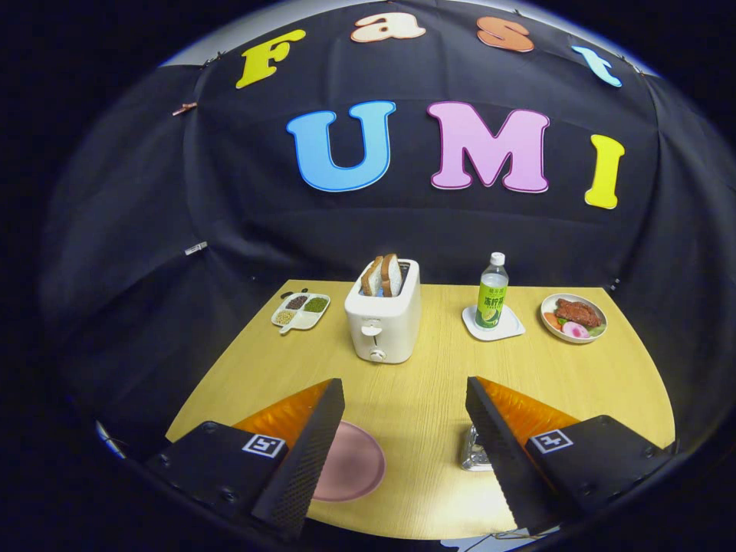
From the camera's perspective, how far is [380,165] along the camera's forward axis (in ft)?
2.160

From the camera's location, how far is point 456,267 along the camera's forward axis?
2.558ft

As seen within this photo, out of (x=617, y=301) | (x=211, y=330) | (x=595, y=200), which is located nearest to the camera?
(x=595, y=200)

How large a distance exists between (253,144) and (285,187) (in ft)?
0.790

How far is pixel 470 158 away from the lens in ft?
1.900

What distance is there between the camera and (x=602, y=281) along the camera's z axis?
632 mm

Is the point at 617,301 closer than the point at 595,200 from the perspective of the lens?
No

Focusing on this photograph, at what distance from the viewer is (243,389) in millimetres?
485

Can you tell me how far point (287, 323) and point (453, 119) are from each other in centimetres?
79.9

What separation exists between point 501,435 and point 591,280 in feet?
3.114

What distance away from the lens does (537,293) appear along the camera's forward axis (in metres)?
0.642

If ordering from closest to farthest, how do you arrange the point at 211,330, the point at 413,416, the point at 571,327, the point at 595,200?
the point at 413,416
the point at 571,327
the point at 595,200
the point at 211,330

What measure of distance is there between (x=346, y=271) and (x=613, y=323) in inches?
34.84

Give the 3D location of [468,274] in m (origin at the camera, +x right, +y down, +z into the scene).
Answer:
(0.327, -0.009, 0.781)

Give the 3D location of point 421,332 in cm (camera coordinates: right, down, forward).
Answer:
(13.1, 16.2, 60.4)

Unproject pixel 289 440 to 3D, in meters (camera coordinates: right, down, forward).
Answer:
(-0.035, 0.074, 0.076)

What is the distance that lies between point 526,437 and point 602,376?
1.651ft

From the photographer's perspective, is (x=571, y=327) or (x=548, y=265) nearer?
(x=571, y=327)

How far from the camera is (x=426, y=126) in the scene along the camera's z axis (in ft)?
1.839

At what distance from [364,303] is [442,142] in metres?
0.531

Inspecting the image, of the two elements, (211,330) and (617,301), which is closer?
(617,301)

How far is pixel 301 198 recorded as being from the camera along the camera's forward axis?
78.0cm

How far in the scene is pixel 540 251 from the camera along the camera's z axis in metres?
0.660
